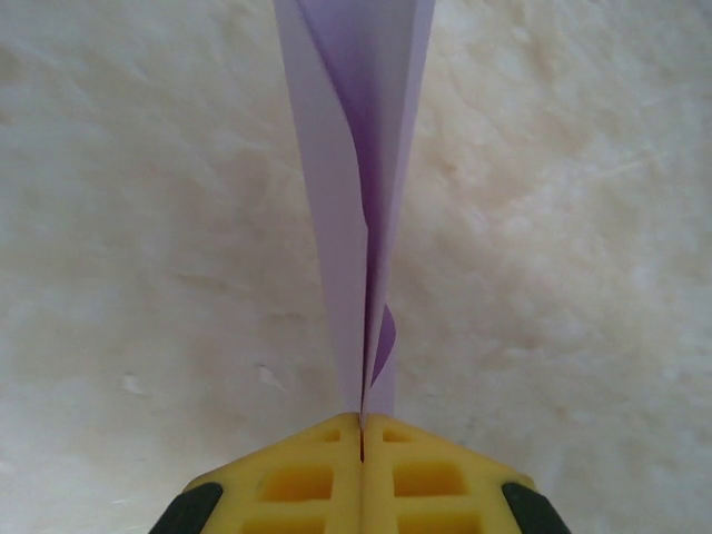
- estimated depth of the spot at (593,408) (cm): 29
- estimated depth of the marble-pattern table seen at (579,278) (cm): 30
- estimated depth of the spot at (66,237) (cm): 16
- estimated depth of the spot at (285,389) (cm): 19
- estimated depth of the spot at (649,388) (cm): 32
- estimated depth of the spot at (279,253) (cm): 20
